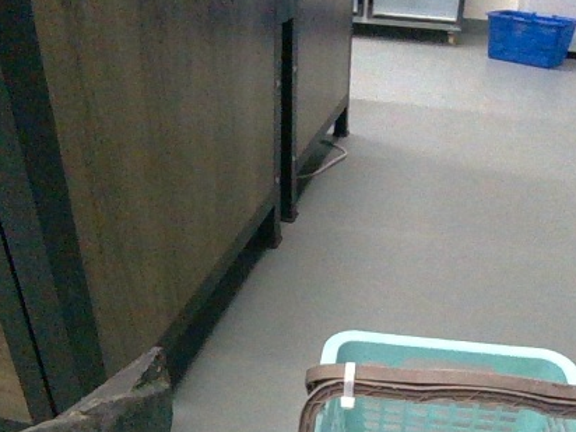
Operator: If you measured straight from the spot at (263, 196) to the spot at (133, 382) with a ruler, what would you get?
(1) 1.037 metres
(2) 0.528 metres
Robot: 1
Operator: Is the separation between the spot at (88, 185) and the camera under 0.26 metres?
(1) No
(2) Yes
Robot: 1
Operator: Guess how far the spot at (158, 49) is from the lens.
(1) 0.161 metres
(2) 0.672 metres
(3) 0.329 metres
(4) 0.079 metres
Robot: 2
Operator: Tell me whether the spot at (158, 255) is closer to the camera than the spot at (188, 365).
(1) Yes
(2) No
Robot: 1
